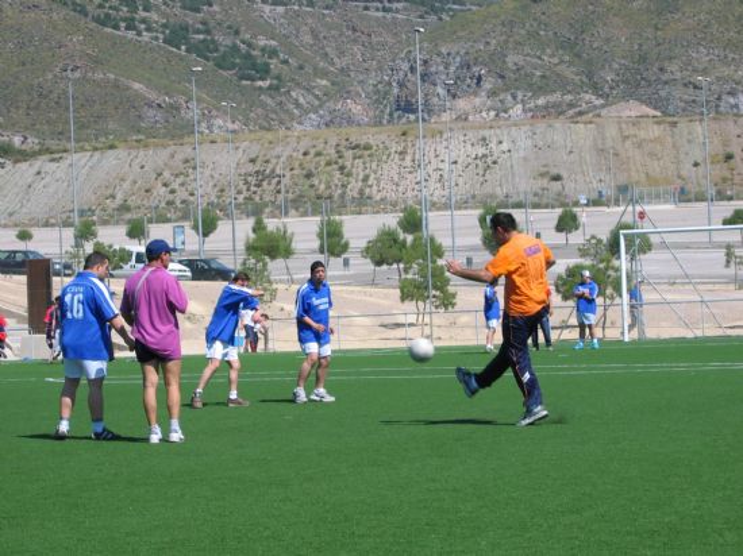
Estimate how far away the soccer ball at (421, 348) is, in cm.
1618.8
